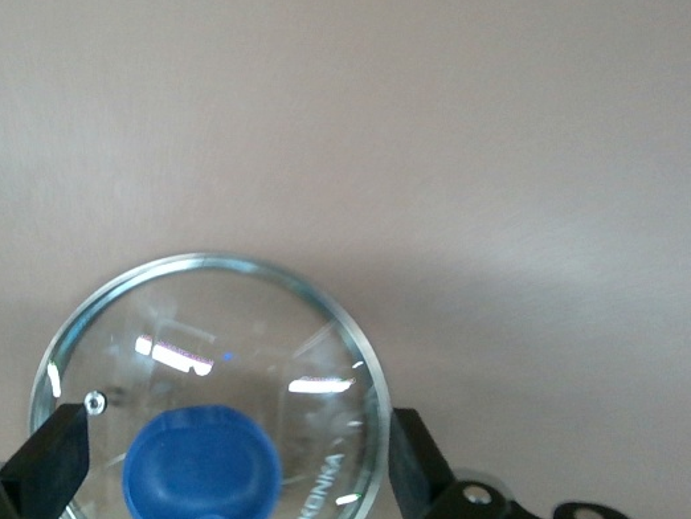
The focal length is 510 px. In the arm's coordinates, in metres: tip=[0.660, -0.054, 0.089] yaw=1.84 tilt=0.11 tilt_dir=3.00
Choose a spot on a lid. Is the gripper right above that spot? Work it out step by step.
Lid: at (230, 387)
Going straight down, the gripper lands at: (243, 372)
Gap right in the picture ≈ -0.006 m
Gap up in the picture ≈ -0.008 m
Picture right, in the arm's axes = (cos(yaw), sin(yaw)) = (cos(1.84), sin(1.84)) = (-0.266, 0.964)
Picture up, in the arm's axes = (-sin(yaw), cos(yaw)) = (-0.964, -0.266)
Move = gap right · picture right + gap up · picture up = -0.006 · (-0.266, 0.964) + (-0.008) · (-0.964, -0.266) = (0.009, -0.004) m
Goal = tip + move = (0.660, -0.054) + (0.009, -0.004) = (0.669, -0.058) m
Distance to move = √(0.009² + (-0.004)²) = 0.010 m
Lined up (within 0.02 m)? 0.010 < 0.02, so yes
